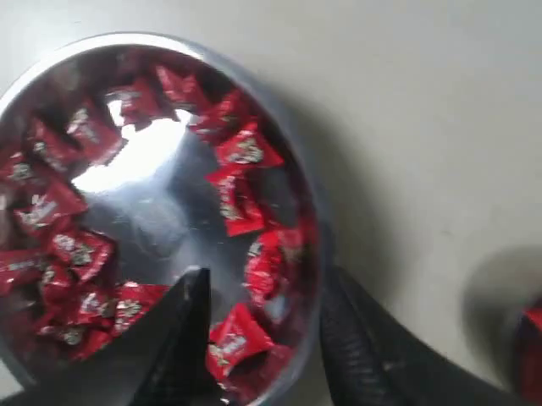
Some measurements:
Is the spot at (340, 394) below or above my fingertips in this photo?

below

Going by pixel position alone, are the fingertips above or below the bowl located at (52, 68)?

below

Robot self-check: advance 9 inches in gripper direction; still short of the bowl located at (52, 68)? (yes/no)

no

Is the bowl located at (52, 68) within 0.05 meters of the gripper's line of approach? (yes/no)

no

